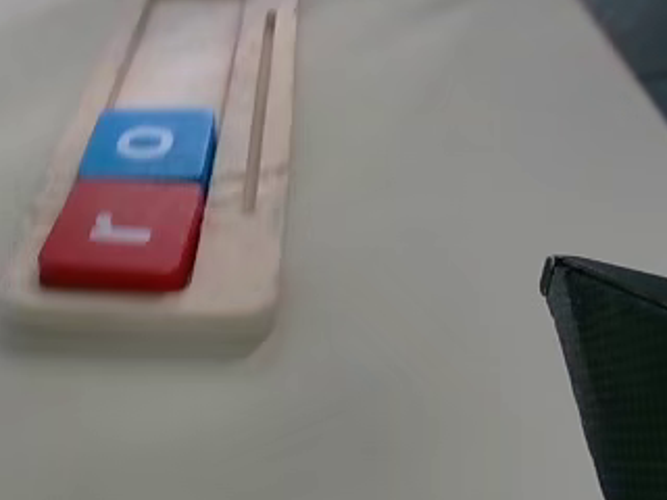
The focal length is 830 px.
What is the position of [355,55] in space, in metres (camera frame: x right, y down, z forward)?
(0.007, -0.063, 0.268)

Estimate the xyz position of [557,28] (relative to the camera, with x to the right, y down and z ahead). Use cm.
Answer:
(7.4, -7.5, 28.6)

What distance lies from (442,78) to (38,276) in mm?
140

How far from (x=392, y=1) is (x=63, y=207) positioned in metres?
0.165

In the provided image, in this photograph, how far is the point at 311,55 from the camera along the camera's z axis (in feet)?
0.876

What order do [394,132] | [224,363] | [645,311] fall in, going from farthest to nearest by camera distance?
[394,132]
[224,363]
[645,311]

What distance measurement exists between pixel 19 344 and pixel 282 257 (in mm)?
62

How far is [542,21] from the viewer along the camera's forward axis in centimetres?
28.8

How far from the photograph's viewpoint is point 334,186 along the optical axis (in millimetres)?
212

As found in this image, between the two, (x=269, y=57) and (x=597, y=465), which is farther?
(x=269, y=57)

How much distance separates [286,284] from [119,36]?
127 millimetres

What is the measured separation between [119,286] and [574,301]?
10.0 centimetres

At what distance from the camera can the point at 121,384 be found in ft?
0.524

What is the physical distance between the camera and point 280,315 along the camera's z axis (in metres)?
0.176

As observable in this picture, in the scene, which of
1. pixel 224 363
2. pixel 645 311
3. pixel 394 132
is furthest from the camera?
pixel 394 132

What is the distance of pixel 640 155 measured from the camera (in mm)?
230

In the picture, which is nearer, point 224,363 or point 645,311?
point 645,311

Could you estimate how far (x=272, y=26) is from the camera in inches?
10.72

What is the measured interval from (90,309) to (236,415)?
4.1 centimetres

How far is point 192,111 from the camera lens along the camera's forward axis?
21.2 cm

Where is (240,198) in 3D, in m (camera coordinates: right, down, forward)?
(-0.022, -0.012, 0.195)

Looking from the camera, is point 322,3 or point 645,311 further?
point 322,3

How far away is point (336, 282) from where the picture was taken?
0.185m
